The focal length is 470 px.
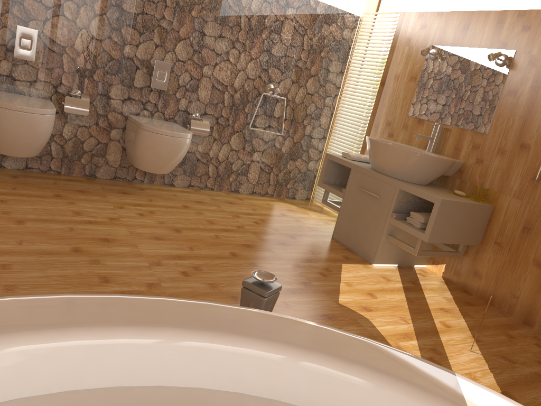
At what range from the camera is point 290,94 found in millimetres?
4004

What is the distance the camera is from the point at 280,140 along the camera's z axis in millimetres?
4104

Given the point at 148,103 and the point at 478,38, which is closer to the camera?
the point at 478,38

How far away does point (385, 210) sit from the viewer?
9.87 ft

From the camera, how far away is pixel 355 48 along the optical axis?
417cm

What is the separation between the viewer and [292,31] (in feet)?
12.6

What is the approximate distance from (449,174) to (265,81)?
164 cm

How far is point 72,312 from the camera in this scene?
43 centimetres

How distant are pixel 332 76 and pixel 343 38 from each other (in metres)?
0.33

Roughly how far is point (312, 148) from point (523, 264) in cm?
251

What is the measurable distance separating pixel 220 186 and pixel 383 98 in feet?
5.03

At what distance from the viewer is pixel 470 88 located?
10.2ft

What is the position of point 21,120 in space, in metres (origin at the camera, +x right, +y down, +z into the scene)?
(-1.40, -0.47, 2.65)

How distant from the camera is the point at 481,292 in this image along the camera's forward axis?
2.94 metres

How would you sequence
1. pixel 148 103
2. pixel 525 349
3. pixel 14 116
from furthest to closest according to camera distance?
pixel 148 103 > pixel 14 116 > pixel 525 349

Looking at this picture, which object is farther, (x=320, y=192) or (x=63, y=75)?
(x=320, y=192)

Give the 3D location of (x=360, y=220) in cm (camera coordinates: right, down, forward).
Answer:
(62, 12, 320)

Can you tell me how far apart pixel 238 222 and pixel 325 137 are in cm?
149

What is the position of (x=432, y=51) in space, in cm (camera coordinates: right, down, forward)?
(118, -110, 340)

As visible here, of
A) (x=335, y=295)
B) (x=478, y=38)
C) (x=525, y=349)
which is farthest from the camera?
(x=478, y=38)

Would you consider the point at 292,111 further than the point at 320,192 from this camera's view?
No

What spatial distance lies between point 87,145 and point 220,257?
148 centimetres

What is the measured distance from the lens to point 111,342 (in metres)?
0.42
